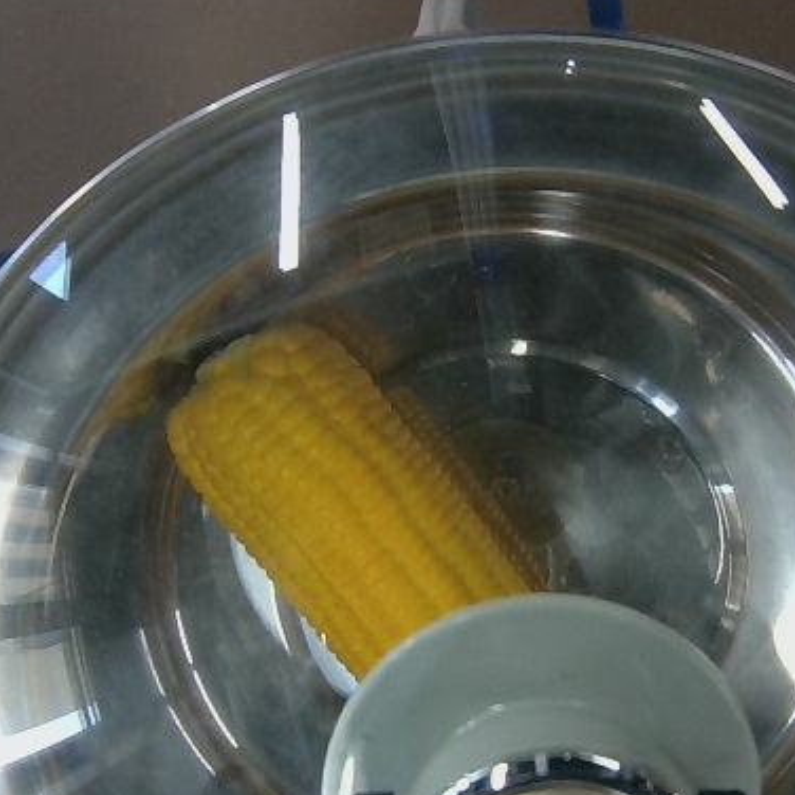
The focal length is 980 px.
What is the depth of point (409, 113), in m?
0.175
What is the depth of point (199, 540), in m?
0.250
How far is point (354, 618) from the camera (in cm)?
22.8
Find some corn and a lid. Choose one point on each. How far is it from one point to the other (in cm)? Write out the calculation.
Corn: pixel (375, 531), depth: about 22.2 cm
Lid: pixel (770, 394), depth: about 25.4 cm
Offset in the image plane: about 10.5 cm
Depth offset = 25.4 - 22.2 = 3.2 cm
Total distance = sqrt(offset in the image plane^2 + depth offset^2) = sqrt(10.5^2 + 3.2^2) = 11.0 cm
